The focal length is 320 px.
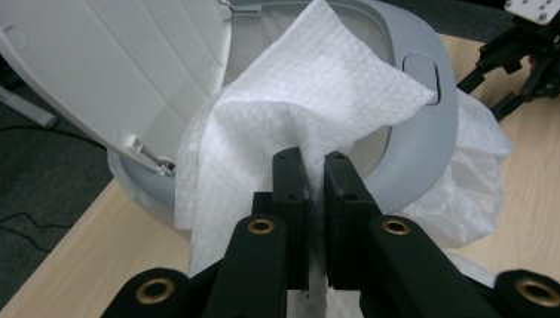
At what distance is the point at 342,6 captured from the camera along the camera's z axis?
0.245m

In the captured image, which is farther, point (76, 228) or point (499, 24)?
point (499, 24)

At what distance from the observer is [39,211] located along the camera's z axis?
49.80 inches

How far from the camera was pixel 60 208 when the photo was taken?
1.260 m

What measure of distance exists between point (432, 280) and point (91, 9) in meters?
0.164

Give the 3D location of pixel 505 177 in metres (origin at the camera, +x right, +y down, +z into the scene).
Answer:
(0.287, 0.024, 0.408)

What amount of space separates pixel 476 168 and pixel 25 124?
190.1cm

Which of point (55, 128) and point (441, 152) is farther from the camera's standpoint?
point (55, 128)

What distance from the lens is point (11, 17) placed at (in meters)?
0.106

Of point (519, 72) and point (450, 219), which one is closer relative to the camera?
point (450, 219)

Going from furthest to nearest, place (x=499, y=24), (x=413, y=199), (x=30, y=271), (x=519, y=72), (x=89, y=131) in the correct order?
(x=499, y=24), (x=30, y=271), (x=519, y=72), (x=413, y=199), (x=89, y=131)

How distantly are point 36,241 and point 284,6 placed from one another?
138.5 centimetres

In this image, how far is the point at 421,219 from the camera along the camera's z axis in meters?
0.164

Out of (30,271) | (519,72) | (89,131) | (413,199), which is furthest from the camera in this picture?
(30,271)

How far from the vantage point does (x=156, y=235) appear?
432 mm

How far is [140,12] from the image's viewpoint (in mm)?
171

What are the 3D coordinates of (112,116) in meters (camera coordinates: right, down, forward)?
(-0.079, -0.020, 0.150)

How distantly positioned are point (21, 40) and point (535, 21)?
0.429 meters

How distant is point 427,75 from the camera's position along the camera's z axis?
192 mm

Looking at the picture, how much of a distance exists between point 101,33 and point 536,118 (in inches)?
20.86

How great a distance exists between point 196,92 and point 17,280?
134.6 centimetres

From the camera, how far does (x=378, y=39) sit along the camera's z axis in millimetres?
237

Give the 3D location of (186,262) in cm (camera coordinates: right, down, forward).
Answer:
(-11.8, 13.0, 40.6)
